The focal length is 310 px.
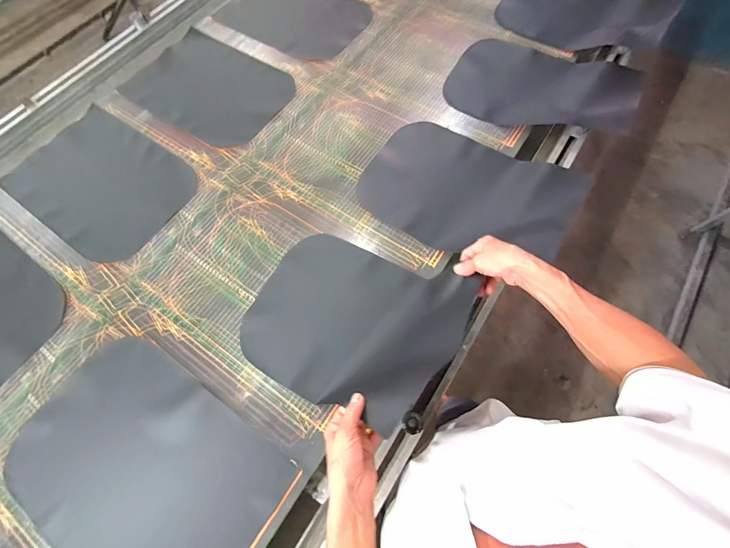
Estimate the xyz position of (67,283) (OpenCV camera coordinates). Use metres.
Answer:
(-0.635, 0.020, 0.659)

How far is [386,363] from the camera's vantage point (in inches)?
23.65

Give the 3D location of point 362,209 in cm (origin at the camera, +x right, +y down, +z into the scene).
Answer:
(-0.7, -14.9, 72.0)

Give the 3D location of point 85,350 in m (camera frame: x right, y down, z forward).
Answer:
(-0.562, 0.153, 0.621)

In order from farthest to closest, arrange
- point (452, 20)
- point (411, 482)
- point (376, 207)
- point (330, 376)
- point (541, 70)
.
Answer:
point (452, 20) > point (541, 70) > point (376, 207) > point (330, 376) > point (411, 482)

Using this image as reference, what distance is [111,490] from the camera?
0.54 metres

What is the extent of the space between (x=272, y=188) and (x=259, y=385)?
0.45m

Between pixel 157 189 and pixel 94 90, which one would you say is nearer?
pixel 157 189

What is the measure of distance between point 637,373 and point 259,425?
0.58 metres

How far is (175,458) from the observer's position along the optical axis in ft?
1.87

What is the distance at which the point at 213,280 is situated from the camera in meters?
0.67

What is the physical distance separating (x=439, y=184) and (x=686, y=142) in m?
1.69

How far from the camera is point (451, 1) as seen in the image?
98.7cm

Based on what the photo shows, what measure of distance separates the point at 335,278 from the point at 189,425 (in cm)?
39.6

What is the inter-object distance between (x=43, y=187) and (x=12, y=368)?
1.344 feet

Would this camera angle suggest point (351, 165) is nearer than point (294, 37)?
Yes

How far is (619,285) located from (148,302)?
166.0cm

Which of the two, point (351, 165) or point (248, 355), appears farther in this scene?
point (351, 165)

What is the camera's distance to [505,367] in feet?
4.09

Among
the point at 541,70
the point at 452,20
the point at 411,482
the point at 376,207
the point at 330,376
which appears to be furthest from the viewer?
the point at 452,20

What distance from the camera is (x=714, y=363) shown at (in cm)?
118.4

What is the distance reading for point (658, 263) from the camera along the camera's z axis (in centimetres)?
131.8

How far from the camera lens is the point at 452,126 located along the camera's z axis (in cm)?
79.9
